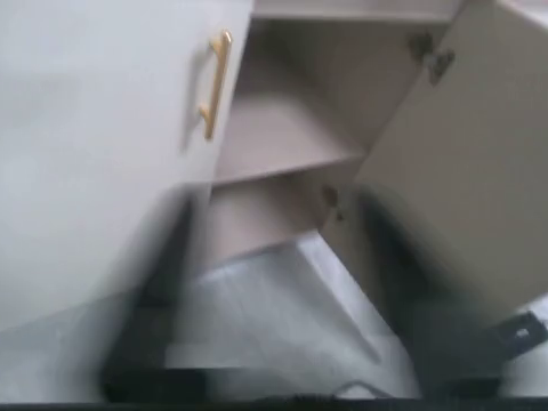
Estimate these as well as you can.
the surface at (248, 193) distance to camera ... 98.2cm.
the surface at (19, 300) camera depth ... 62.6cm.
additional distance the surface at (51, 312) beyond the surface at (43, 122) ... 31.9cm.
